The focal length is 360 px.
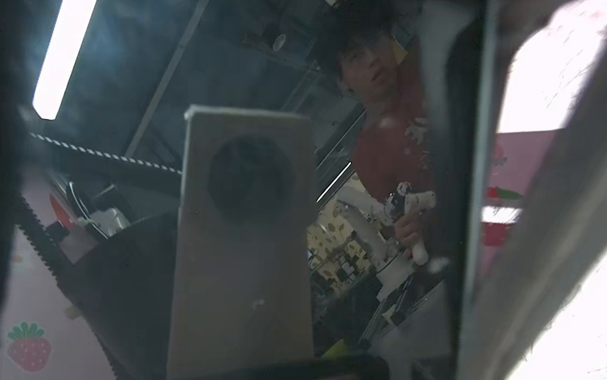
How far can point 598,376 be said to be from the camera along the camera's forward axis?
15.9 cm

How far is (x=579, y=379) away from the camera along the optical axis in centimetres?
16.3

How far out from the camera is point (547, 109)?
11.88 inches

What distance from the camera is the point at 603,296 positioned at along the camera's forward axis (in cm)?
18.3

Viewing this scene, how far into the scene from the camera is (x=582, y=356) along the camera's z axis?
6.64 inches

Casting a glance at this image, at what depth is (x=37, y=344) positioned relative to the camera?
0.257 ft

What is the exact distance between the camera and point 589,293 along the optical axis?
7.37 inches

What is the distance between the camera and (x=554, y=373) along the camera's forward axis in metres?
0.170
